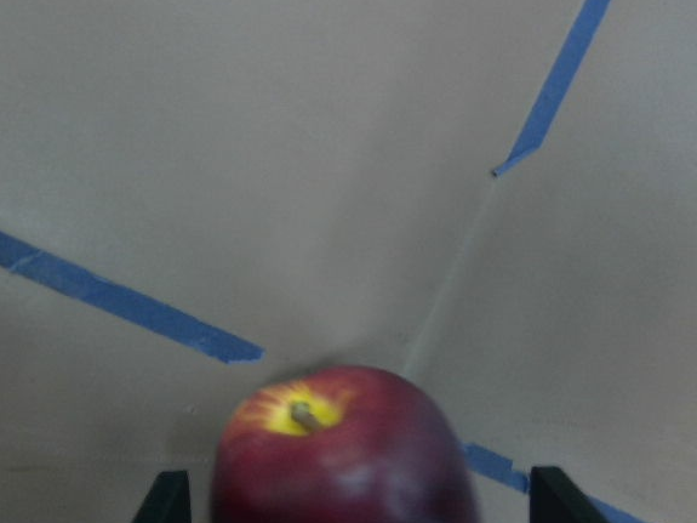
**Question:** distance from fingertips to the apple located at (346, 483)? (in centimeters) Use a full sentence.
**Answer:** Measured from the fingertips, the apple located at (346, 483) is 0.7 cm away.

